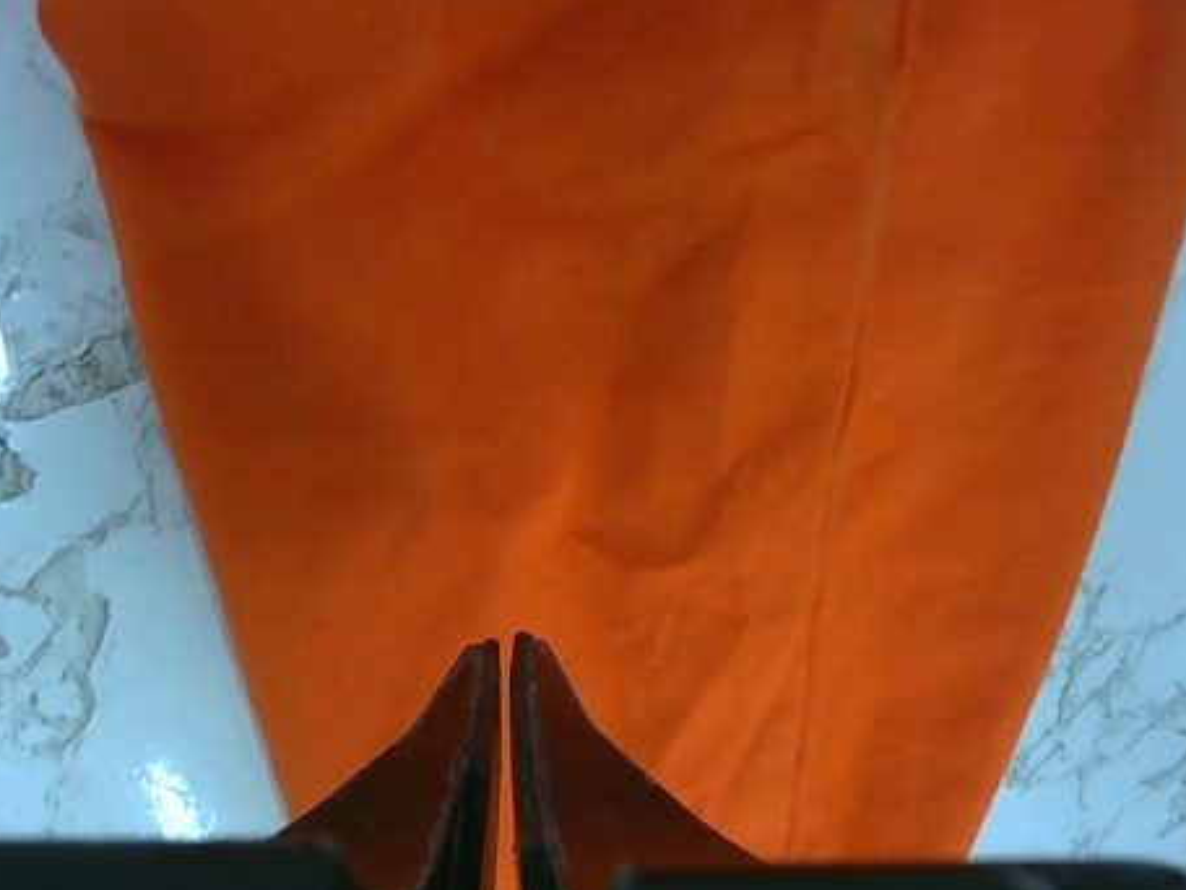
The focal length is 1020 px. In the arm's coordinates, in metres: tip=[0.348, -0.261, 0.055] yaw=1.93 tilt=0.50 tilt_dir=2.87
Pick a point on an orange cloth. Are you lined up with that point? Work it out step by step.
Orange cloth: at (646, 284)
Spot straight below the gripper: (444, 555)
Offset right in the picture ≈ 0.036 m
Offset up in the picture ≈ 0.044 m
Picture right, in the arm's axes = (cos(yaw), sin(yaw)) = (cos(1.93), sin(1.93)) = (-0.352, 0.936)
Picture up, in the arm's axes = (-sin(yaw), cos(yaw)) = (-0.936, -0.352)
Move = offset right * picture right + offset up * picture up = 0.036 * (-0.352, 0.936) + 0.044 * (-0.936, -0.352) = (-0.054, 0.018) m
Goal = tip + move = (0.348, -0.261) + (-0.054, 0.018) = (0.294, -0.243) m
Length of the move = sqrt((-0.054)^2 + 0.018^2) = 0.057 m
Lined up (within 0.02 m)? 0.057 >= 0.02, so no
